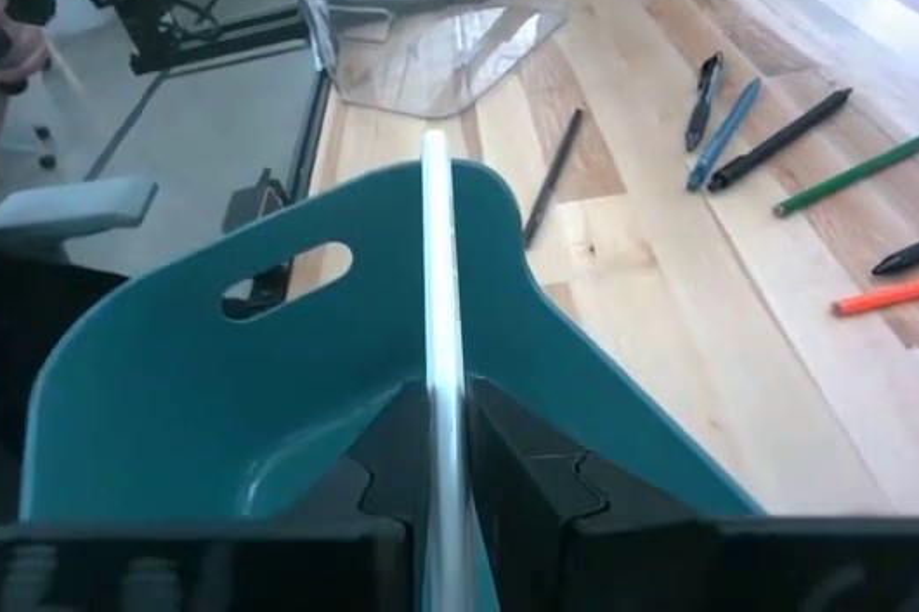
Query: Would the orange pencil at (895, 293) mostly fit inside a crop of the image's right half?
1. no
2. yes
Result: 2
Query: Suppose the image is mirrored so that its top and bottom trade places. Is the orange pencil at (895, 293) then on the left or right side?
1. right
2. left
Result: 1
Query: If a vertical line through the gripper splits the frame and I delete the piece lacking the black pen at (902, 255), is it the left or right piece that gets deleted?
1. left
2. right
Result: 1
